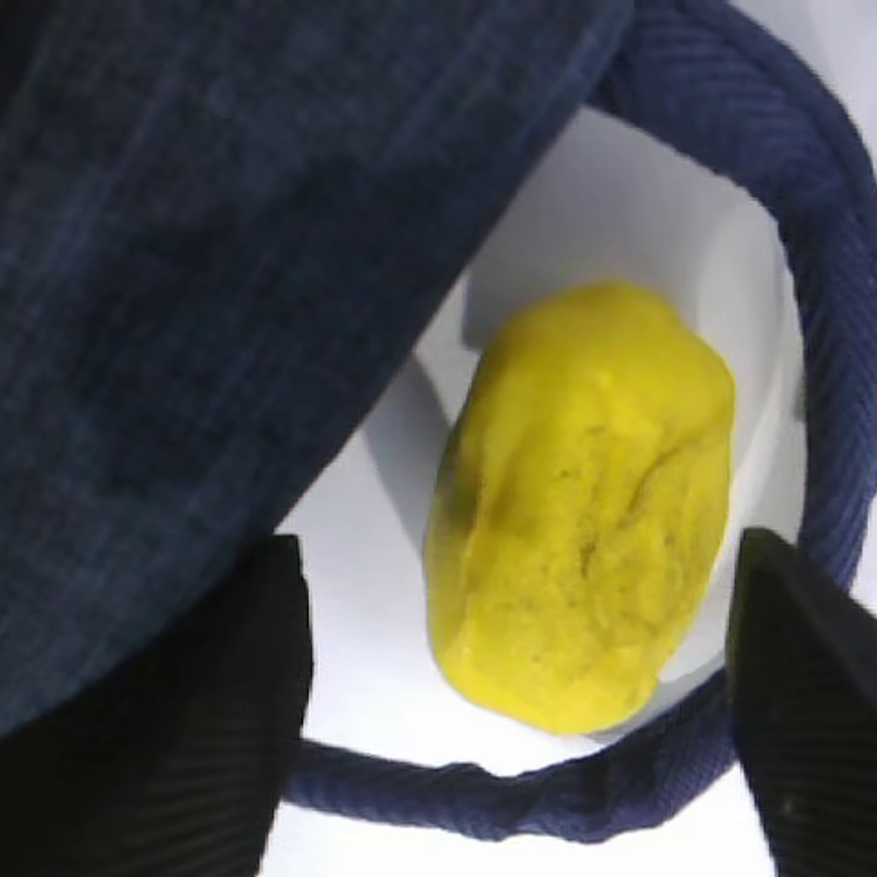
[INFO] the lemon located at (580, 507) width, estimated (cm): 4.3
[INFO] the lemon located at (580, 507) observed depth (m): 0.120
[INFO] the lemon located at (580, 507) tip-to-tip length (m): 0.065
